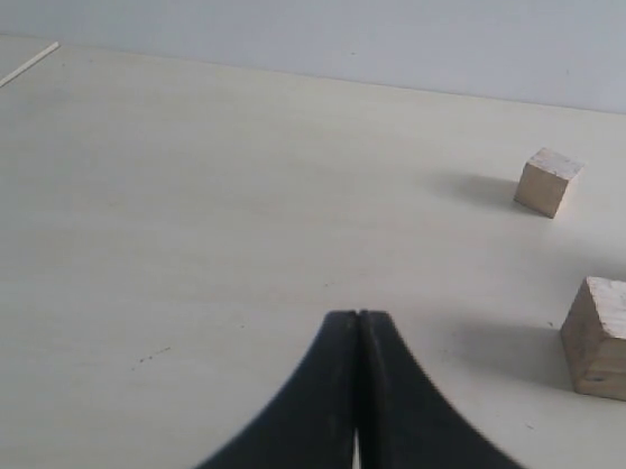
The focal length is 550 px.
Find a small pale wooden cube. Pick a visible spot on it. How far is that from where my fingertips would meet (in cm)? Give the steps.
Where the fingertips would meet: at (364, 352), depth ≈ 12.0 cm
Small pale wooden cube: at (550, 173), depth ≈ 45.9 cm
Forward = object depth - fingertip depth = 45.9 - 12.0 = 33.9 cm
Right of the fingertips ≈ 15.8 cm
Down from the fingertips ≈ -5.8 cm
Total distance = √(forward² + right² + down²) = √(33.9² + 15.8² + (-5.8)²) = 37.8 cm
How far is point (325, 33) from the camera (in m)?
0.642
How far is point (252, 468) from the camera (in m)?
0.064
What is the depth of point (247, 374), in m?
0.316
